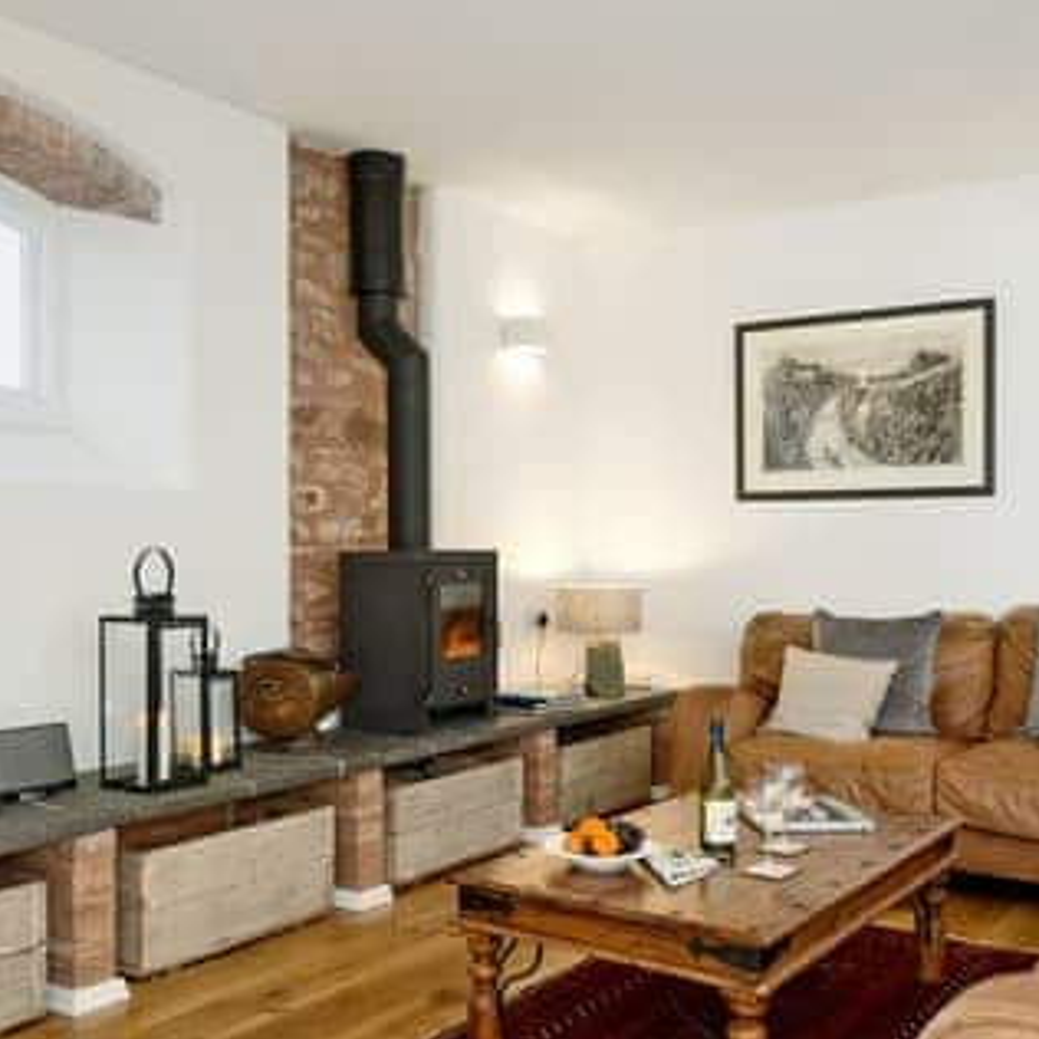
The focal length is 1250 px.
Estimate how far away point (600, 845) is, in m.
2.77
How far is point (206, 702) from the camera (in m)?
3.51
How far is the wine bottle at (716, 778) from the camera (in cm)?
291.8
